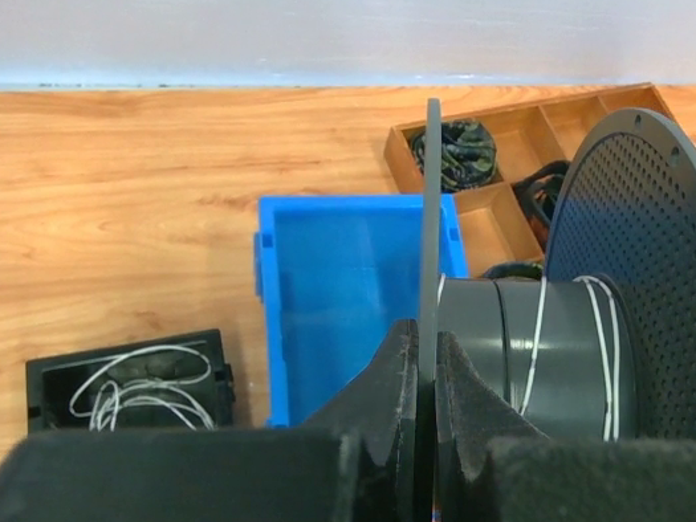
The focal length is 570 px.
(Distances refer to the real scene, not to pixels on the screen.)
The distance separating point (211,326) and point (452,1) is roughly 0.387 m.
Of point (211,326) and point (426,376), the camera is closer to point (426,376).
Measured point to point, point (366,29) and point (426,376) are 0.542 m apart.
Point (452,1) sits 0.564 m from the camera.
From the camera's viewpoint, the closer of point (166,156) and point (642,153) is point (642,153).
